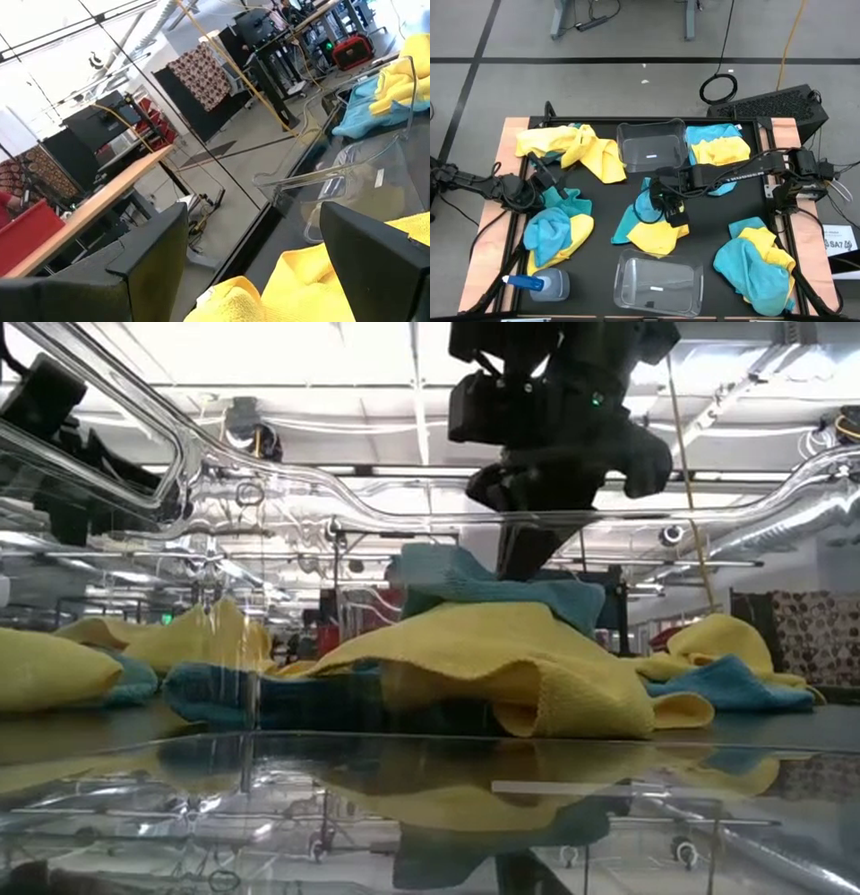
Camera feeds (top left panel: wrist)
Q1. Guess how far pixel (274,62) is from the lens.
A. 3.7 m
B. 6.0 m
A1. A

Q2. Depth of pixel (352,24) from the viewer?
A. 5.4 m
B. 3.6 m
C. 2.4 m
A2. B

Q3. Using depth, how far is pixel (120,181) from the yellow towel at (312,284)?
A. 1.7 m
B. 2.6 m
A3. A

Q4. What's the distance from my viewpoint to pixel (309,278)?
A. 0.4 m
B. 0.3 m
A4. B

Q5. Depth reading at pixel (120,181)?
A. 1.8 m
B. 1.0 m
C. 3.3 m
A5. A

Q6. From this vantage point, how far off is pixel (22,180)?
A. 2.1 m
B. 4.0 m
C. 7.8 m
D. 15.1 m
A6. A

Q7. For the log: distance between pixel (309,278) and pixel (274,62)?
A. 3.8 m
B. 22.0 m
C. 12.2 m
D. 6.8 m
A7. A

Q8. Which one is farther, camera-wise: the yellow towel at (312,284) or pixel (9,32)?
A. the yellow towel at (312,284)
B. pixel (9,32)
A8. B

